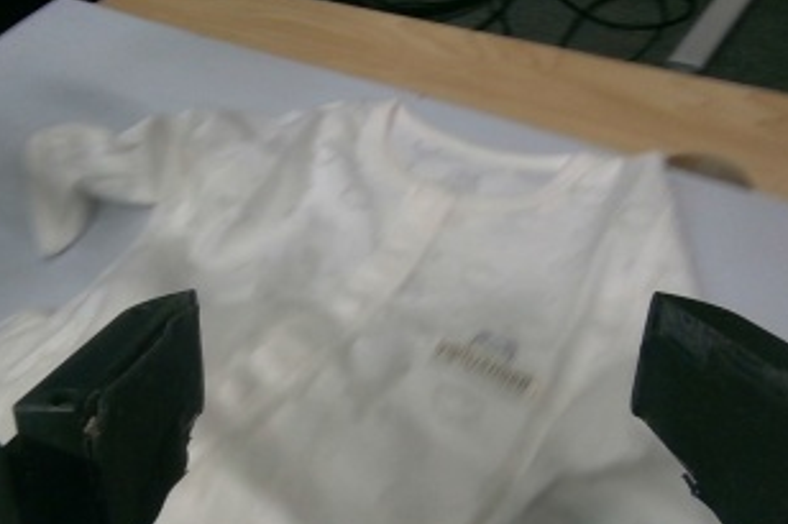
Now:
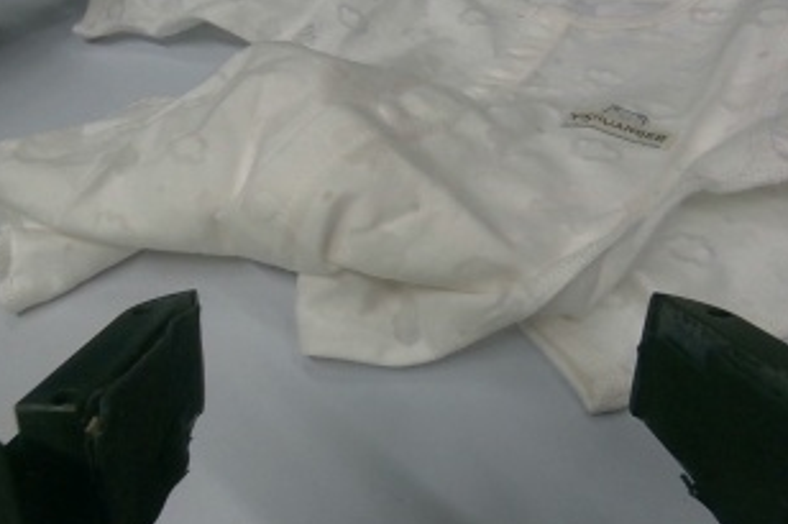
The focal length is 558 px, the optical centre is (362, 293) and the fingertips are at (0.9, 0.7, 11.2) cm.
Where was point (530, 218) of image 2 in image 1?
[376, 522]
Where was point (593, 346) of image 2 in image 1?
out of view
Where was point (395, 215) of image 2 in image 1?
out of view
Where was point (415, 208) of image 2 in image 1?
out of view
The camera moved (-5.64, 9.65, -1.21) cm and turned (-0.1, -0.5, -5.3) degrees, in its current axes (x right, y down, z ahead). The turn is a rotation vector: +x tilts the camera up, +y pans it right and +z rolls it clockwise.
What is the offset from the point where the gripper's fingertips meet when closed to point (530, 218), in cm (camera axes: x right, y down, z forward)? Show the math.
In image 1: (376, 522)
Lens distortion: small
Corrected for the turn = (376, 522) rotated by (0.1, 0.5, 5.3) degrees = (360, 521)
Disparity in y = 521 - 218 = 303 px
Pixels from centre = 521 - 293 = 228 px
Depth = (focal length × move down - pixels from centre × move ahead) / disparity = (558 × 9.65 - 228 × (-1.21)) / 303 = (5384.7 - (-275.88)) / 303 = 5660.58 / 303 = 18.7 cm
Right of the camera = (x - centre x) × depth / focal length = (530 - 362) × 18.7 / 558 = 5.6 cm
Down from the camera = (y - centre y) × depth / focal length = (218 - 293) × 18.7 / 558 = -2.5 cm
From the fingertips = (right, down, depth) - fingertips = (5.6, -2.5, 18.7) - (0.9, 0.7, 11.2) = (4.7, -3.2, 7.5) cm
Between the fingers? no
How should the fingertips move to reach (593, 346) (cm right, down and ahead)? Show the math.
In image 1: out of view, so can't triangulate
Depth by eye ≈ 17.6 cm
Right of the camera = (x - centre x) × depth / focal length = (593 - 362) × 17.6 / 558 = 7.3 cm
Down from the camera = (y - centre y) × depth / focal length = (346 - 293) × 17.6 / 558 = 1.7 cm
From the fingertips = (right, down, depth) - fingertips = (7.3, 1.7, 17.6) - (0.9, 0.7, 11.2) = (6.4, 1.0, 6.4) cm
Between the fingers? no
